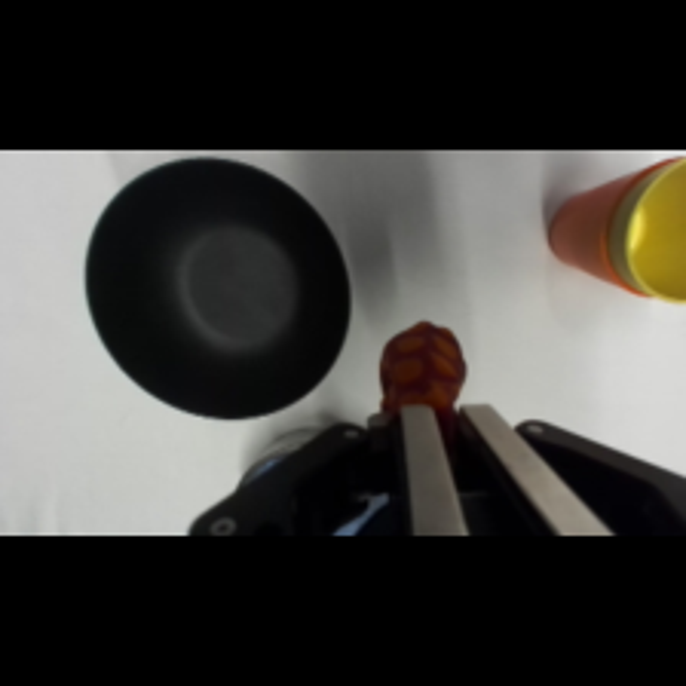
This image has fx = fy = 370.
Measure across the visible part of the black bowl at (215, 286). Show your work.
True span: about 17.4 cm
Edge pixels: (87, 289), (347, 289)
Span in pixels = 347 - 87 = 260 px
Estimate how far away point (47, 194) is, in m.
0.29
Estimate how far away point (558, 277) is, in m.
0.30
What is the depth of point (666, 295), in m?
0.22
